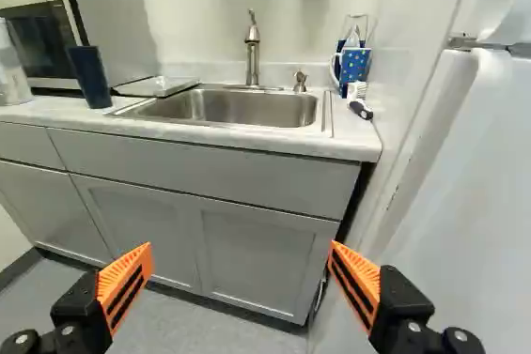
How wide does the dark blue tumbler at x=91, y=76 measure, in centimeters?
8.0 cm
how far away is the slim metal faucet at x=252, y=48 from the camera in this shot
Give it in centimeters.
88.2 cm
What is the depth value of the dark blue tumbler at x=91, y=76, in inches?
25.5 in
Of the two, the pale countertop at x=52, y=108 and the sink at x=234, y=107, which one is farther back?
the sink
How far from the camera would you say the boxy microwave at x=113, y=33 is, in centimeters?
79.9 cm
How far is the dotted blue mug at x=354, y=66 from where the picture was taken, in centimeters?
74.4 cm
